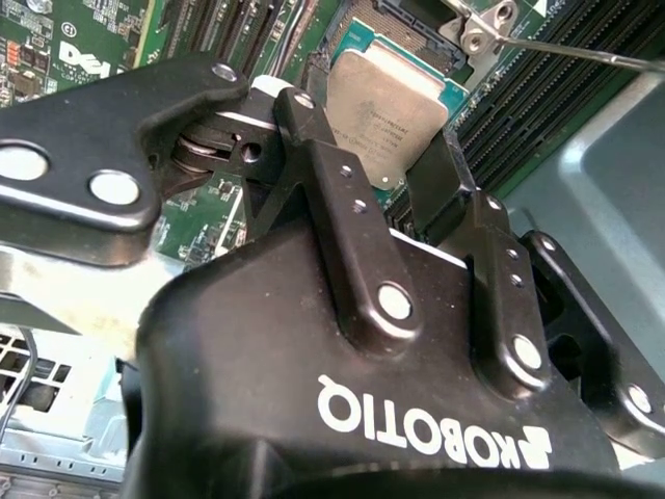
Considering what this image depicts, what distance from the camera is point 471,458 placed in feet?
0.225

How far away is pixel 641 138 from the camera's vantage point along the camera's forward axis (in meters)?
0.184

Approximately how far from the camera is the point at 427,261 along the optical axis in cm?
10.1

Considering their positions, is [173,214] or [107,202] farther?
[173,214]

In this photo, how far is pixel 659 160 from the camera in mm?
178

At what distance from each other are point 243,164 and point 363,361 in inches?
2.96

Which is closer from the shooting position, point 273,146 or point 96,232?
point 96,232

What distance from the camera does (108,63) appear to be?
0.154m

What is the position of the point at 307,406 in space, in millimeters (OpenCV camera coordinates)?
(-4, 25, 63)

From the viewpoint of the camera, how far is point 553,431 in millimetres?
81

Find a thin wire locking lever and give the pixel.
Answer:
(582, 53)

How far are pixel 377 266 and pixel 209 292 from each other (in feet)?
0.103

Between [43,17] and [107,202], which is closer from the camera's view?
[107,202]

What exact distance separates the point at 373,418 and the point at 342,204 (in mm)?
42

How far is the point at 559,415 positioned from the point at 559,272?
5.3cm

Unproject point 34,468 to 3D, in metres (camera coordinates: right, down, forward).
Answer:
(-0.195, 0.148, 0.268)

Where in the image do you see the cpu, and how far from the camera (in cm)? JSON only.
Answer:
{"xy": [390, 99], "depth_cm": 14.8}

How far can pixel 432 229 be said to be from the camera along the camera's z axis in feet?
0.476

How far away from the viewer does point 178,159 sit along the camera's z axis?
0.379 ft
